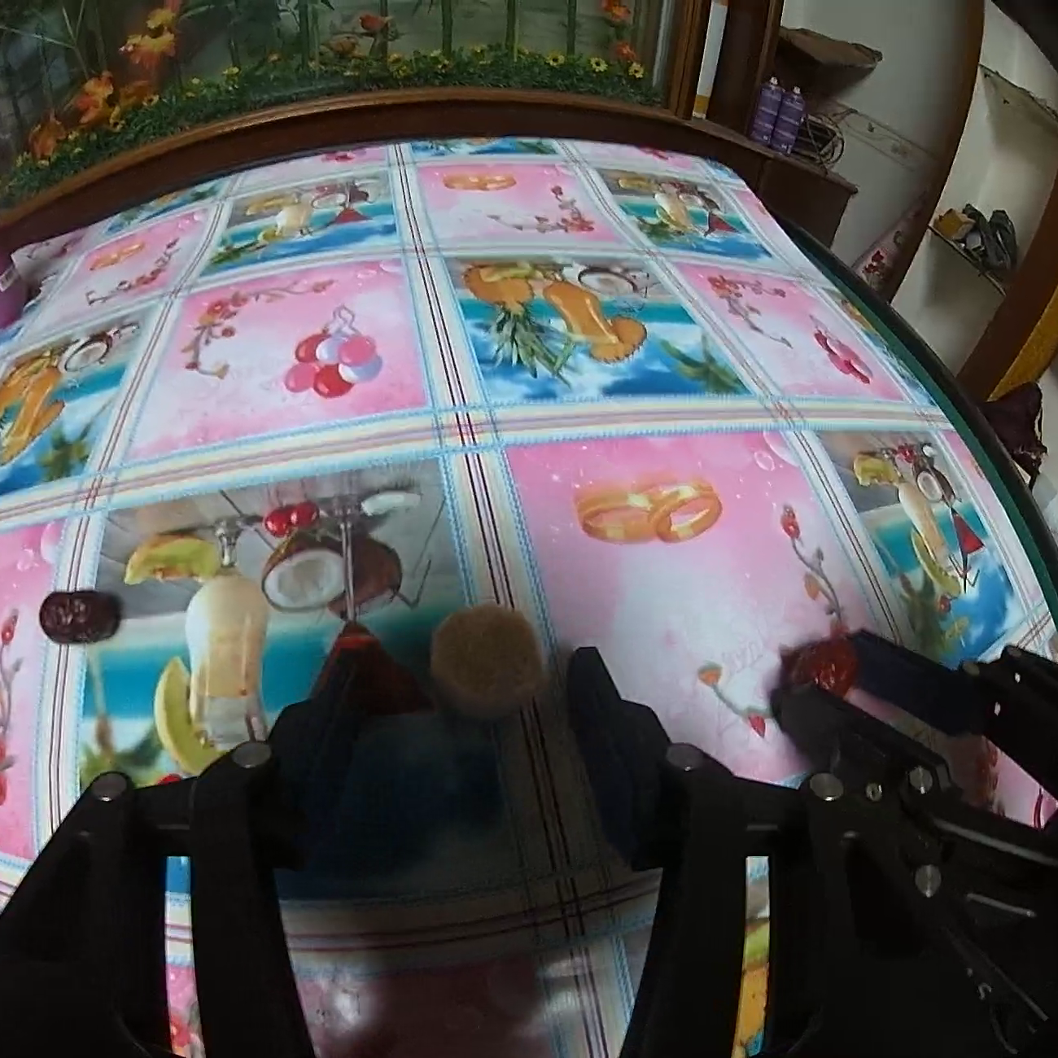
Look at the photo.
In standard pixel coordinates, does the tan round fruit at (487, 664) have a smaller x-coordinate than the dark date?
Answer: no
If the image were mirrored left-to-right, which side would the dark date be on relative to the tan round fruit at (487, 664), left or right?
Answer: right
